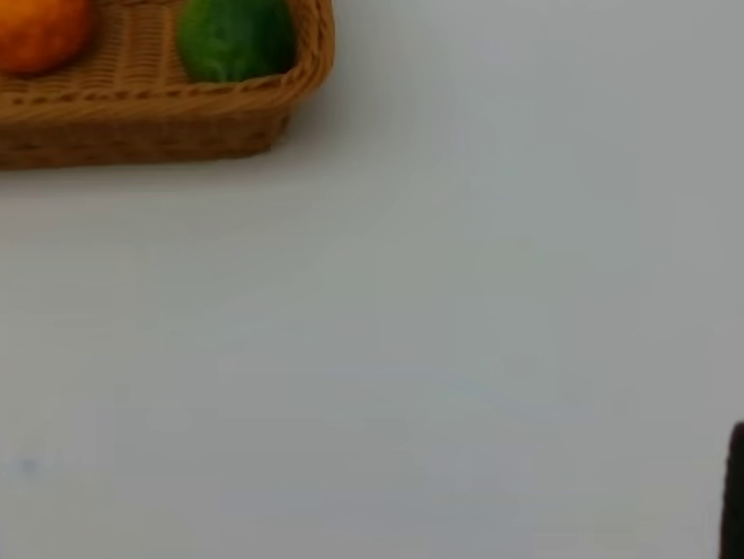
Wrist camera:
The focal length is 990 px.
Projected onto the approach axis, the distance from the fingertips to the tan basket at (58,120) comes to 14.3 inches.
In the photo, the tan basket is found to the left of the gripper.
